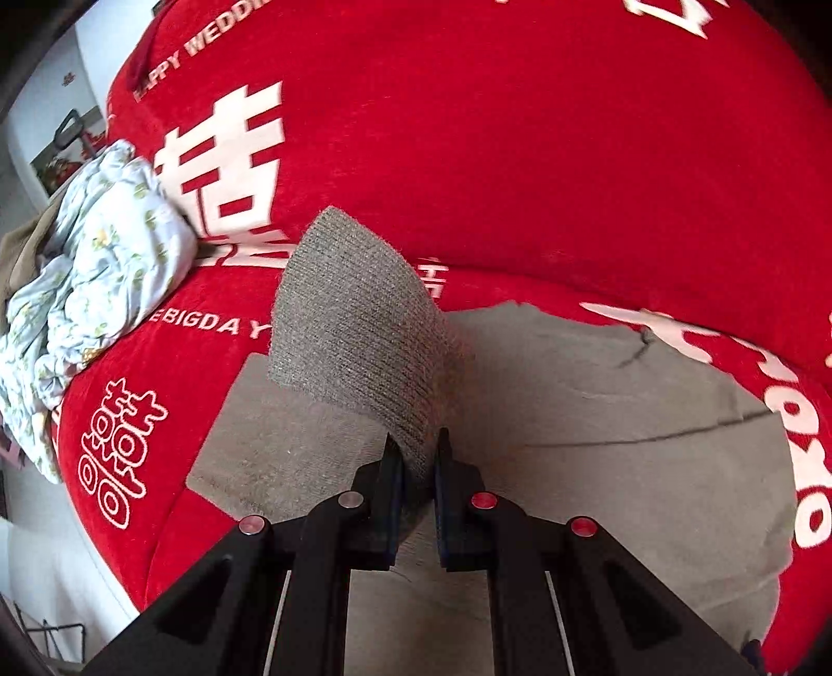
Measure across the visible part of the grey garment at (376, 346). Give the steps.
Physical span ≈ 4.4 cm
Edges: (333, 404), (423, 286)
Span in the image = √((423 − 333)² + (404 − 286)²) = 148 px
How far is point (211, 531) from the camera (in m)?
0.190
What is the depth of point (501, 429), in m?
0.212
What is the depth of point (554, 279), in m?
0.283
